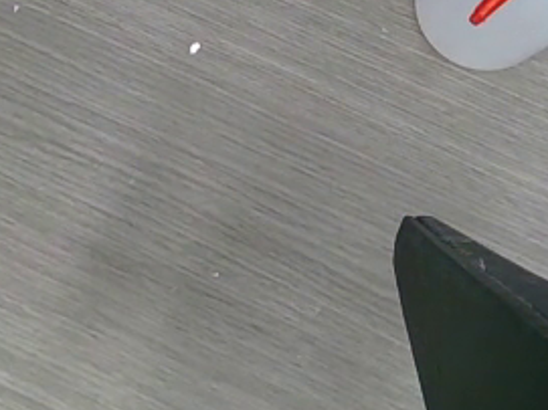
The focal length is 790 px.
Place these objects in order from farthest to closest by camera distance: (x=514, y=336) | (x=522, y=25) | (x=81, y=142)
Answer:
1. (x=81, y=142)
2. (x=522, y=25)
3. (x=514, y=336)

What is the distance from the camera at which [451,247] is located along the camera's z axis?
0.128 meters

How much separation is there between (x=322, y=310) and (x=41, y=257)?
0.119 m

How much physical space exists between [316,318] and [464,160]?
91mm

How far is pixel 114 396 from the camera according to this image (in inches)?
12.92

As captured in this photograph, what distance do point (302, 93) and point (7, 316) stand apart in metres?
0.156

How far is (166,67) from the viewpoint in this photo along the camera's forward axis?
0.335 m

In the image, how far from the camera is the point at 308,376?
0.334 metres

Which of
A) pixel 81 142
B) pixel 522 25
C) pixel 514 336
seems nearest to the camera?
pixel 514 336

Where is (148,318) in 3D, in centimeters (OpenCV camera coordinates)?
(-5.3, 4.7, 33.1)

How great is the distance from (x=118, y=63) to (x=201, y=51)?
36mm

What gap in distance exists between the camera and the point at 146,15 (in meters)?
0.336

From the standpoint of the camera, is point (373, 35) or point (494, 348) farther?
point (373, 35)

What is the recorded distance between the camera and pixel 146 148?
333 mm

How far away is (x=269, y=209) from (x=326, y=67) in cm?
6.5

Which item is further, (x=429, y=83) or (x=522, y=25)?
(x=429, y=83)

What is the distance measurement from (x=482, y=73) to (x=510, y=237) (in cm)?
7.0

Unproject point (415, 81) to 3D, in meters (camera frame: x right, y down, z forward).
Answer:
(0.060, -0.053, 0.343)

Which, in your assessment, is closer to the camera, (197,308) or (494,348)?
(494,348)

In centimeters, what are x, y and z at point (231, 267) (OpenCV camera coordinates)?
(-1.8, 2.6, 33.4)

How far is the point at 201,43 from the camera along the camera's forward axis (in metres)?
0.337

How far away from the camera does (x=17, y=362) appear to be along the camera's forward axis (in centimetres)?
32.6

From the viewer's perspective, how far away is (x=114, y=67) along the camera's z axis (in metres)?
0.334
